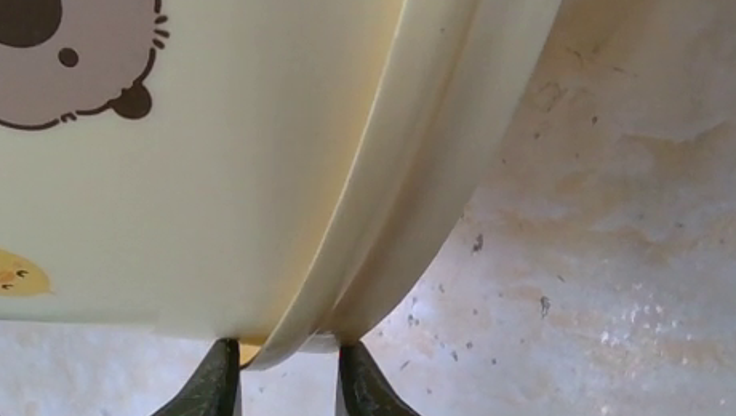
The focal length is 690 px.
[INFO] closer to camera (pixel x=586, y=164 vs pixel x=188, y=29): pixel x=188, y=29
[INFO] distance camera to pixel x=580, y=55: 8 inches
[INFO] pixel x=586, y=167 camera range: 8 inches
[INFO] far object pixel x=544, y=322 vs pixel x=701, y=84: pixel x=544, y=322
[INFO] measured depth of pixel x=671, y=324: 8 inches
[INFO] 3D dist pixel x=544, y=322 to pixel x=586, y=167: 2 inches
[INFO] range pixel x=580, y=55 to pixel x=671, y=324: 3 inches
